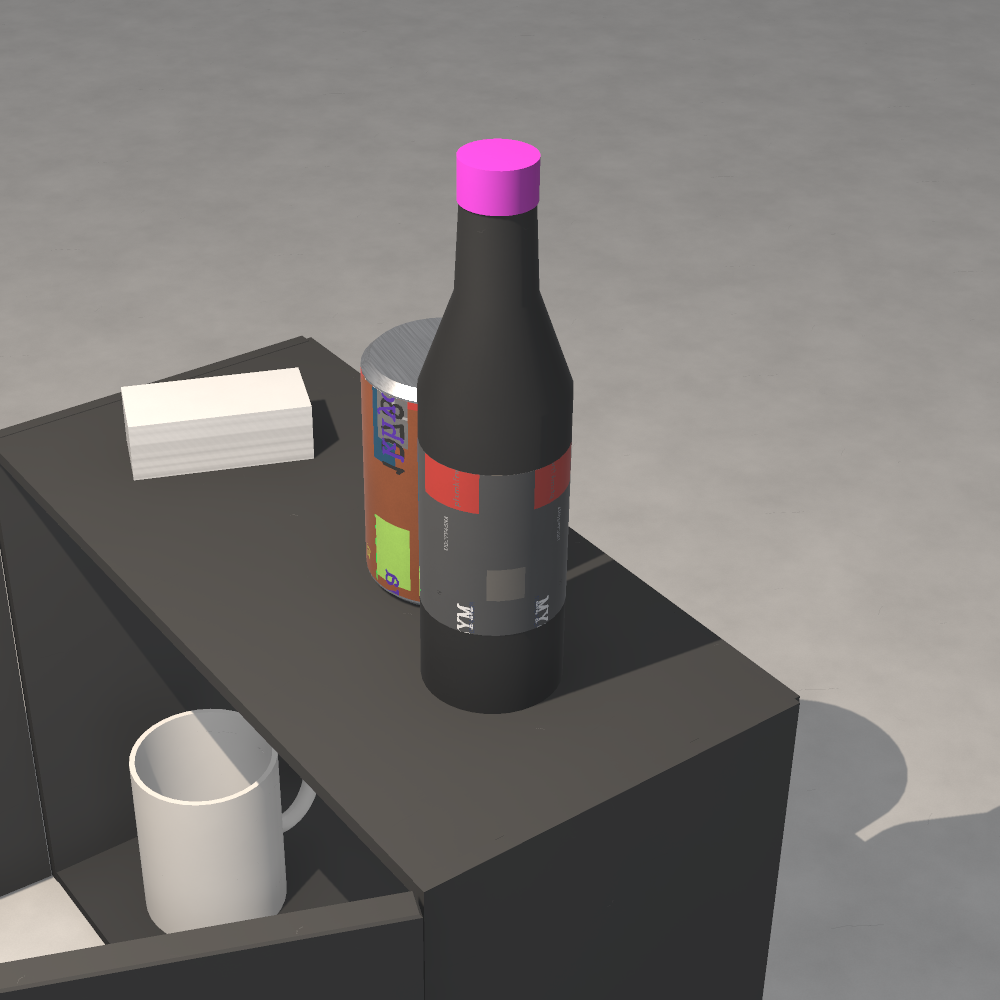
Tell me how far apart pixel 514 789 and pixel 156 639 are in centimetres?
39.6

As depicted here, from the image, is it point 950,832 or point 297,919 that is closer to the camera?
point 297,919

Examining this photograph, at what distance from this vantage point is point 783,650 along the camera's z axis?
51.36 inches

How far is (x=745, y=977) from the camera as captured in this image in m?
0.85

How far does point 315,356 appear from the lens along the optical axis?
1.02 m

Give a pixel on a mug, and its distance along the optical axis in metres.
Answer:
[211, 838], 1.014 metres

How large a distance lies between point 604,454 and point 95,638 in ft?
1.91

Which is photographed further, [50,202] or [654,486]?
[50,202]

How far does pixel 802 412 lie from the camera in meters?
1.58

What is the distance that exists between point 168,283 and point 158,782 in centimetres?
79.9

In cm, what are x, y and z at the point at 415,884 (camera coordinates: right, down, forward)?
(-3.1, 14.0, 68.5)

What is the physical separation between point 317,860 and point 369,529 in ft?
1.16

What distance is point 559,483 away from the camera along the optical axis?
0.72 metres

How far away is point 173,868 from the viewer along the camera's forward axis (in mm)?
1029

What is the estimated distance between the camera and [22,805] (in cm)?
106.9

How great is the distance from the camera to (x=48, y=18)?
2.41 meters

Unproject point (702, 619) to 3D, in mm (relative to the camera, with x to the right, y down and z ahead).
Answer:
(144, 85, 1334)

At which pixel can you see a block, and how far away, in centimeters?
(217, 423), 90.9 centimeters

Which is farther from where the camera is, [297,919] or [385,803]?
[385,803]
